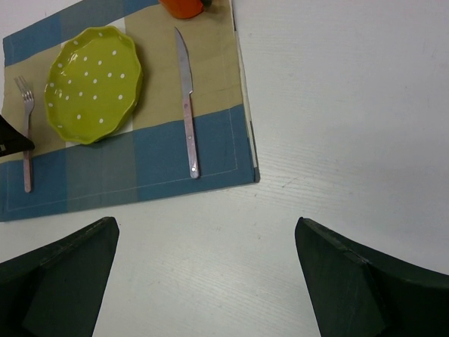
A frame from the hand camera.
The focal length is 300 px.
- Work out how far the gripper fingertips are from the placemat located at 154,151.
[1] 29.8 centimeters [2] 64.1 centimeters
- 1
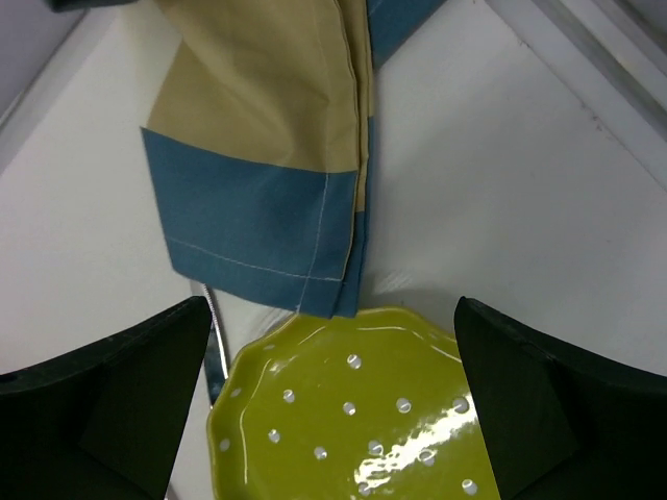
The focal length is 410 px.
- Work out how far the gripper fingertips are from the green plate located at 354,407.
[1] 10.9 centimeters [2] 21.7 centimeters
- 1
